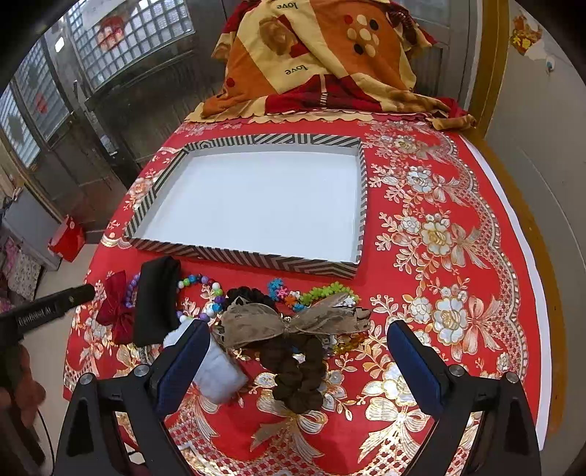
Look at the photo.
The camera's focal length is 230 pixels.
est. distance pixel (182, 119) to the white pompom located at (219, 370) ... 99.2 centimetres
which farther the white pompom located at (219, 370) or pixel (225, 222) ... pixel (225, 222)
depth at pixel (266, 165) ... 34.3 centimetres
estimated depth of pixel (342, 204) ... 28.5 centimetres
